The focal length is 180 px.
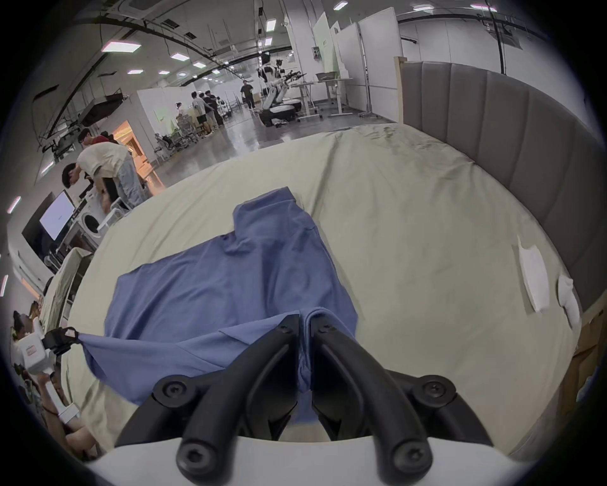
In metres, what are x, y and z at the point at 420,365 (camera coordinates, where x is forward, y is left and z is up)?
(0.152, -0.140, -0.145)

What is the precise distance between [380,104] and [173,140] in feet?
20.22

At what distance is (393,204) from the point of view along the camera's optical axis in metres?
0.33

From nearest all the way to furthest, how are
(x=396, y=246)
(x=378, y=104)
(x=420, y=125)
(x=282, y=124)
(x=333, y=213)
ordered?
(x=396, y=246) < (x=333, y=213) < (x=420, y=125) < (x=378, y=104) < (x=282, y=124)

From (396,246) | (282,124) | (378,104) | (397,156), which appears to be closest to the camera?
(396,246)

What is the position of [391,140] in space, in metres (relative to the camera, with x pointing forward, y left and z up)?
(0.569, -0.340, 0.400)

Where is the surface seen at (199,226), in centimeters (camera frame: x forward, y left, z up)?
(42.3, 27.2, 4.5)

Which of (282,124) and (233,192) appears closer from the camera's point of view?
(233,192)

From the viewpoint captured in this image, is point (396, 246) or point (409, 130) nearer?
point (396, 246)

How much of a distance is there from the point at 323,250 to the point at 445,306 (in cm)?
20.5

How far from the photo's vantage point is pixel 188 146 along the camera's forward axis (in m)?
4.64

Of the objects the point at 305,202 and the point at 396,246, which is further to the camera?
the point at 305,202

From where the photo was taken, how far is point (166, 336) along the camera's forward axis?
0.760 ft

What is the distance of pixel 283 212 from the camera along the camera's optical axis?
1.133 ft

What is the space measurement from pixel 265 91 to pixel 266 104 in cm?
32.5

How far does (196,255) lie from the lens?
13.72 inches

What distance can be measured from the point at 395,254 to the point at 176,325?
1.283 feet

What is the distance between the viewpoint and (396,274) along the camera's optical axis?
0.24 m

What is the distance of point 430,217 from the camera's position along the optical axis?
0.962 feet

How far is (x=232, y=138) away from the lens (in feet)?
11.15

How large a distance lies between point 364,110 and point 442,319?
3.68 m

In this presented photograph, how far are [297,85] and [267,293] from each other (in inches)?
161.39

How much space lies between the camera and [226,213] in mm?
434
